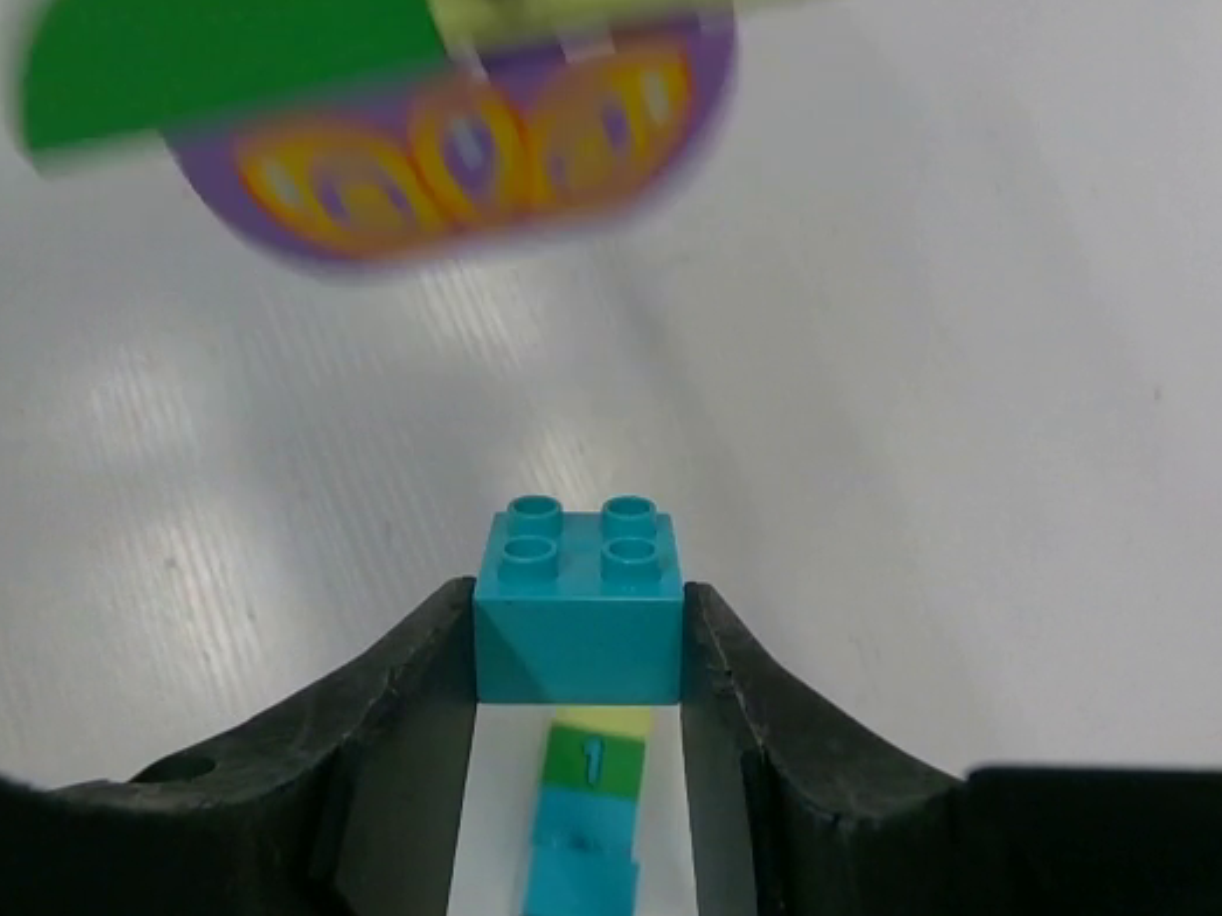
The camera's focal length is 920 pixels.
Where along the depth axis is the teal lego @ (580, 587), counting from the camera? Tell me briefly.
The distance between the lens and the teal lego @ (580, 587) is 14.1 centimeters.
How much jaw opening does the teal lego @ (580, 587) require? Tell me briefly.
The width of the teal lego @ (580, 587) is 3.1 centimeters.
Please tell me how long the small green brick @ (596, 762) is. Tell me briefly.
The true length of the small green brick @ (596, 762), not its pixel size, is 3.0 centimeters.
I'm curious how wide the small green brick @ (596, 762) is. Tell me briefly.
In reality, the small green brick @ (596, 762) is 1.7 centimeters wide.
